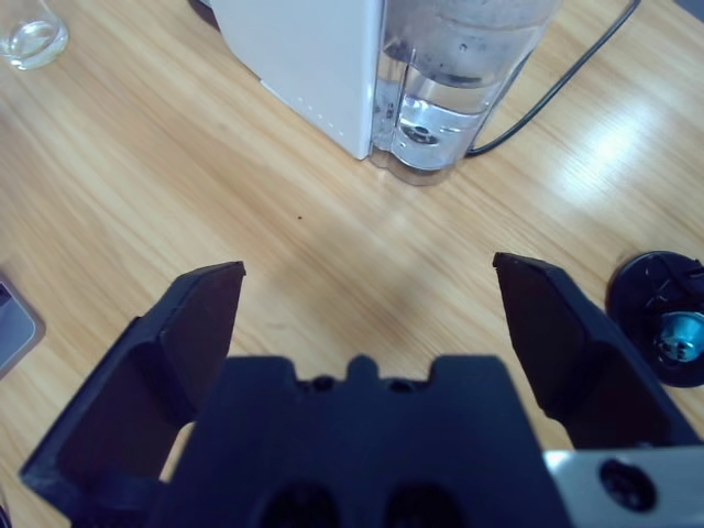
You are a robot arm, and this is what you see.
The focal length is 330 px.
Q: Work out how far point x=408, y=267 is from the camera's viewpoint.
A: 10.5 in
Q: Work out how far point x=25, y=58 is from the camera's viewpoint.
A: 11.9 in
Q: Work out how far point x=688, y=30 is from the camera's viewpoint.
A: 13.6 in
Q: Work out how far point x=633, y=162 is from the camera's viewpoint.
A: 11.8 in
Q: Work out how far point x=652, y=180 is from the camera's viewpoint.
A: 11.7 in
Q: Work out how far point x=565, y=118 is from the camera's viewpoint.
A: 12.1 in
Q: For this image, determine the depth of point x=23, y=317.
A: 9.4 in
